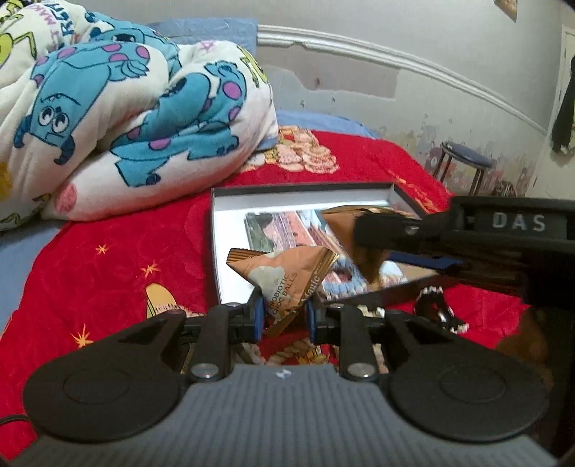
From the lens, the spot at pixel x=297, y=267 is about 13.0 cm away.
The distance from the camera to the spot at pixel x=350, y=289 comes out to 27.4 cm.
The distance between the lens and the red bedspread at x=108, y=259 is 28.1 cm.
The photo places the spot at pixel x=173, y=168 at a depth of 36.0 cm.
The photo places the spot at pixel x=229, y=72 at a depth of 38.4 cm.
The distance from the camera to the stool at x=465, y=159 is 98.1 cm.
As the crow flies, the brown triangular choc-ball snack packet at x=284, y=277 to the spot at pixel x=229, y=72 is 39.0 cm.
